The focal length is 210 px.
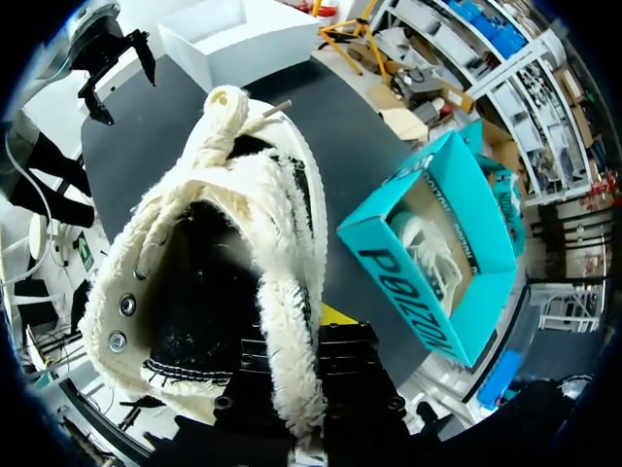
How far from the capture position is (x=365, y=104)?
1.448 feet

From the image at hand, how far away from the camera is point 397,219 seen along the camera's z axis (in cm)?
38.3

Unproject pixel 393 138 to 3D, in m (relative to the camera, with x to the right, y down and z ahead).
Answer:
(0.198, -0.228, 0.444)

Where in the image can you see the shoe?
(224, 262)

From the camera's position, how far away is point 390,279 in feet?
1.059

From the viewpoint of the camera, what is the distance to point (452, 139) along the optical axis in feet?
1.037

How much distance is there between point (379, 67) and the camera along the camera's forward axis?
136.8 centimetres

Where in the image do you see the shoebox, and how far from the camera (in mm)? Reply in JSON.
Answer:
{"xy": [438, 254], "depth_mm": 338}

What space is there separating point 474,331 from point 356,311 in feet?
0.985

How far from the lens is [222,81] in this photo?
311 millimetres

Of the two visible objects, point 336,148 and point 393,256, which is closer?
point 393,256

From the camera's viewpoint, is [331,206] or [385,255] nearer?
[385,255]

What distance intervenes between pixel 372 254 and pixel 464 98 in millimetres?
1716

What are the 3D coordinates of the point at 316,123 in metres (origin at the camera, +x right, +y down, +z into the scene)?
(0.008, -0.234, 0.402)

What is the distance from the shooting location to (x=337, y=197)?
1.282ft

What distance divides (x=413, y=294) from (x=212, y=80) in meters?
0.534

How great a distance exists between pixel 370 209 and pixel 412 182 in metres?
0.077

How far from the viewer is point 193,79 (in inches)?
13.52

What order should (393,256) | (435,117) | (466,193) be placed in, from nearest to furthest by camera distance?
1. (393,256)
2. (466,193)
3. (435,117)
